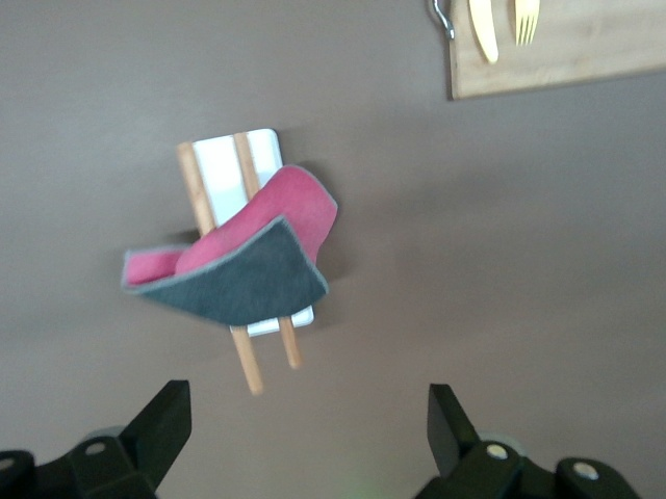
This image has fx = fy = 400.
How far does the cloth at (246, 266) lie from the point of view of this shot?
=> roughly 14.1 inches
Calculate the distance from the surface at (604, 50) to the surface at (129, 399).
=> roughly 28.1 inches
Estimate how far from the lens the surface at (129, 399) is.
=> roughly 20.6 inches
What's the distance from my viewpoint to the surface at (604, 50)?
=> roughly 17.7 inches
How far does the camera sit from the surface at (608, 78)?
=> roughly 18.5 inches
